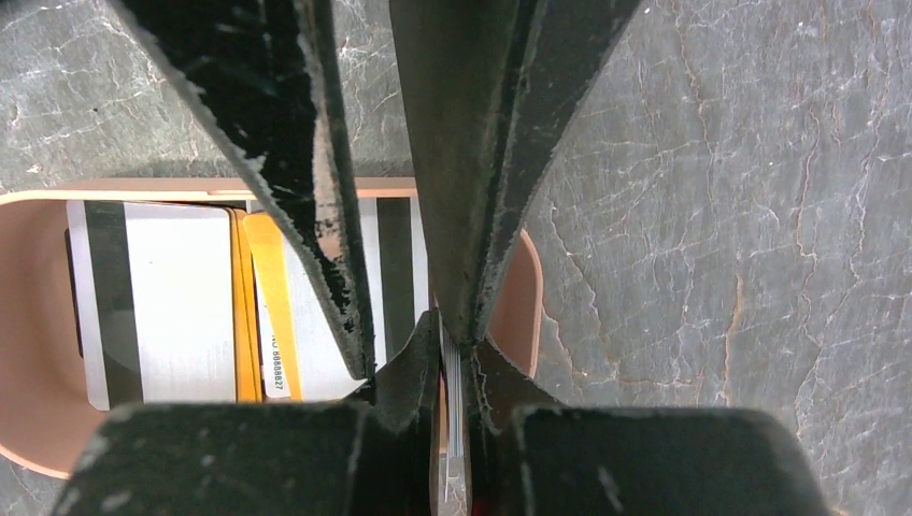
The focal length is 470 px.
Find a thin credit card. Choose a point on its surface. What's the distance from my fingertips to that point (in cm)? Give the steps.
Where the fingertips would meet: at (448, 311), depth ≈ 15.0 cm
Thin credit card: at (150, 249), depth ≈ 16.9 cm
Forward = object depth − fingertip depth = 16.9 − 15.0 = 1.9 cm
Right of the fingertips ≈ -11.0 cm
Down from the fingertips ≈ -2.0 cm
Distance = √(forward² + right² + down²) = √(1.9² + (-11.0)² + (-2.0)²) = 11.3 cm
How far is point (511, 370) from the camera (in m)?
0.091
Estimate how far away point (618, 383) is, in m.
0.235
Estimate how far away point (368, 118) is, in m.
0.181
